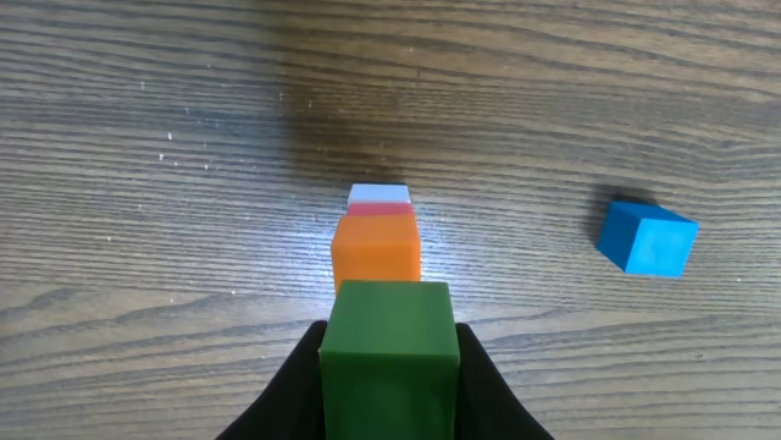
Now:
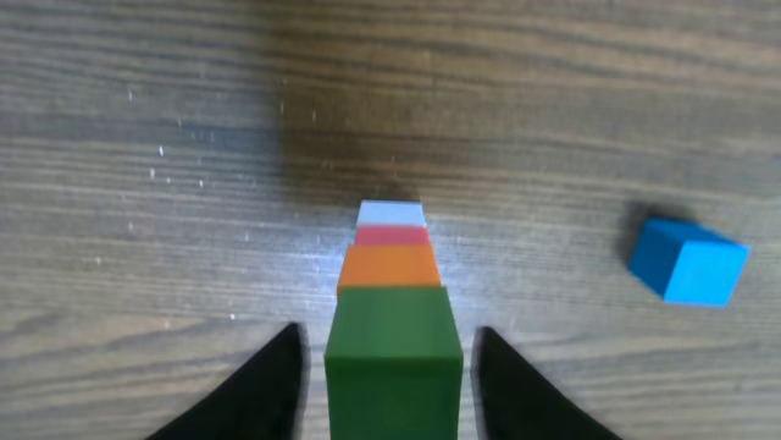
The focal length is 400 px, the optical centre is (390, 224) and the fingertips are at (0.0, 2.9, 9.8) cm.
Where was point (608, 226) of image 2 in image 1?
[576, 207]
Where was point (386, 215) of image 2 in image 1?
[374, 197]
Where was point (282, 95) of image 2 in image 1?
[281, 86]
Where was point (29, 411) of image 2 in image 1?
[40, 383]
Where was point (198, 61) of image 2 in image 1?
[204, 54]
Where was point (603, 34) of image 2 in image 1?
[568, 32]
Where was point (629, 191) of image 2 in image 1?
[595, 175]
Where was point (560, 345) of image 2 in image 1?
[537, 318]
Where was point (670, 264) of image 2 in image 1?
[630, 240]
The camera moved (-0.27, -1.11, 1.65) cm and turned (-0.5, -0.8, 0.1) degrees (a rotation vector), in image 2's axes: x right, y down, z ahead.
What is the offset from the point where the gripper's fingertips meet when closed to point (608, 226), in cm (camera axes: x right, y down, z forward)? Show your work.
Same point in image 1: (576, 207)
Lens distortion: small
Corrected for the turn = (576, 207) rotated by (0.5, 0.8, -0.1) degrees = (583, 203)
Parallax in x = 583 - 608 = -25 px
Pixels from centre = 583 - 390 = 193 px
Depth = (focal length · move right - pixels from centre · move ahead) / parallax = (400 · (-0.27) - 193 · 1.65) / (-25) = (-108 - 318.45) / (-25) = -426.45 / (-25) = 17.1 cm
Right of the camera = (x - centre x) · depth / focal length = (608 - 390) · 17.1 / 400 = 9.3 cm
Down from the camera = (y - centre y) · depth / focal length = (226 - 224) · 17.1 / 400 = 0.1 cm
Offset = (right, down, depth) - fingertips = (9.3, 0.1, 17.1) - (0.0, 2.9, 9.8) = (9.3, -2.8, 7.3) cm
If I closed now, would that point be between the fingertips? no
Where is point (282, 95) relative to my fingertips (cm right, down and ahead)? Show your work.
Same point in image 1: (281, 86)
Lens distortion: small, but the shift is too small to rely on once the turn is undone
Depth ≈ 15.7 cm
Right of the camera = (x - centre x) · depth / focal length = (282 - 390) · 15.7 / 400 = -4.2 cm
Down from the camera = (y - centre y) · depth / focal length = (95 - 224) · 15.7 / 400 = -5.1 cm
Offset = (right, down, depth) - fingertips = (-4.2, -5.1, 15.7) - (0.0, 2.9, 9.8) = (-4.2, -8.0, 5.9) cm
If I closed now, would that point be between the fingertips? no
